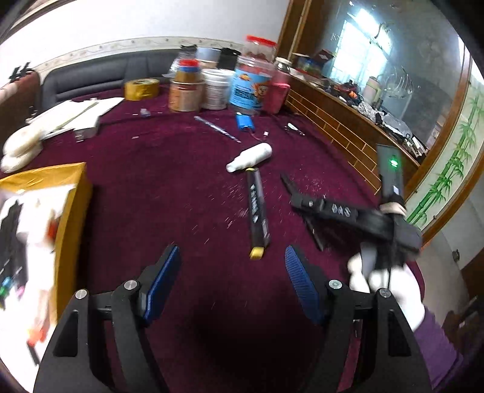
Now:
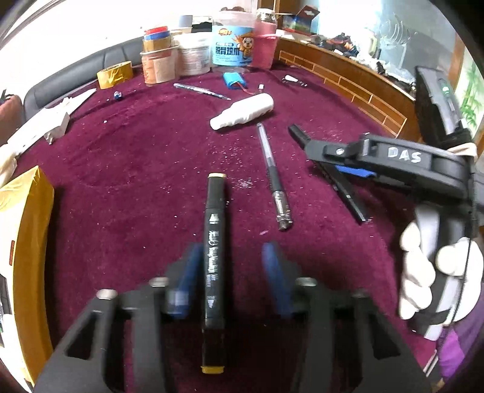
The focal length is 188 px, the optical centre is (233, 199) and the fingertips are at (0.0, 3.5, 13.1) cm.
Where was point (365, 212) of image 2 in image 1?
[324, 244]
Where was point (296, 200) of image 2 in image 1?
[276, 230]
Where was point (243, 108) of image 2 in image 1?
[250, 155]
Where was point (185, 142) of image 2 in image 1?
[202, 173]
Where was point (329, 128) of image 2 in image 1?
[313, 177]
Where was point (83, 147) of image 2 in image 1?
[116, 155]
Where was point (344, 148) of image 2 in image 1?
[313, 202]
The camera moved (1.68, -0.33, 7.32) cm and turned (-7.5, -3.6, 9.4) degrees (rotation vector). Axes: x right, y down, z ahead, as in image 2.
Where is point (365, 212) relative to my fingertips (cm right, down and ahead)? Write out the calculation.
In image 1: (324, 244)
Lens distortion: too large to triangulate
Estimated depth: about 14.2 cm
Right of the camera: about 12.3 cm
Down from the camera: about 1.3 cm
From the fingertips = (right, down, depth) - fingertips = (12.3, 1.3, 14.2) - (0.0, 3.5, 13.1) = (12.3, -2.2, 1.1) cm
Is that point where the fingertips would close? no
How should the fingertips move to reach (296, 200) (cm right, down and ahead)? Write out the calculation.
In image 1: (276, 230)
Lens distortion: small
Without the rotation = (276, 230) rotated by (7.5, 3.6, -9.4) degrees = (291, 197)
Disparity in x = 291 - 296 = -5 px, too small to triangulate
Estimated depth: about 15.8 cm
Right of the camera: about 5.6 cm
Down from the camera: about 0.2 cm
From the fingertips = (right, down, depth) - fingertips = (5.6, 0.2, 15.8) - (0.0, 3.5, 13.1) = (5.6, -3.3, 2.7) cm
Is that point where the fingertips would close? no
